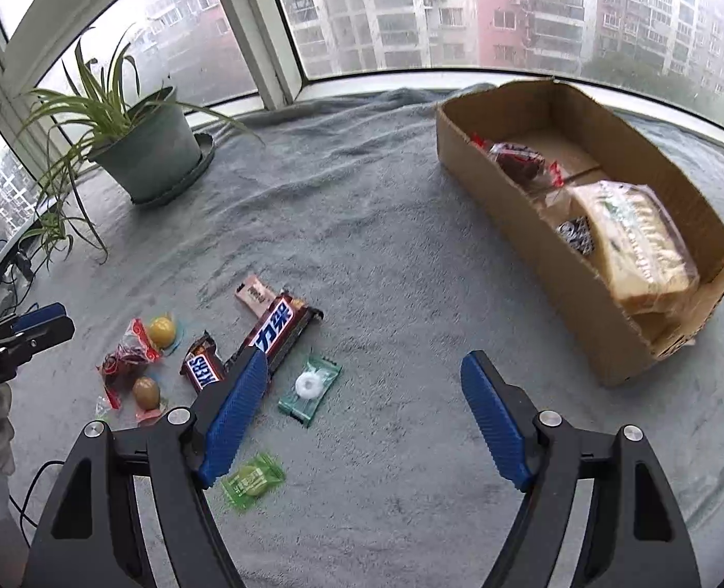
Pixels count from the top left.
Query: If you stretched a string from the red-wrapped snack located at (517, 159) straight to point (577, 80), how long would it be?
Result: 264 millimetres.
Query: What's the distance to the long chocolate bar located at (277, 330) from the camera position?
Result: 203 millimetres.
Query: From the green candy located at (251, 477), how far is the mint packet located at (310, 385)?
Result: 77 millimetres.
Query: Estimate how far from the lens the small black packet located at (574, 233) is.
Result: 178 millimetres.
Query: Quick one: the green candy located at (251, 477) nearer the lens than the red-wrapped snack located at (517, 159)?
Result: Yes.
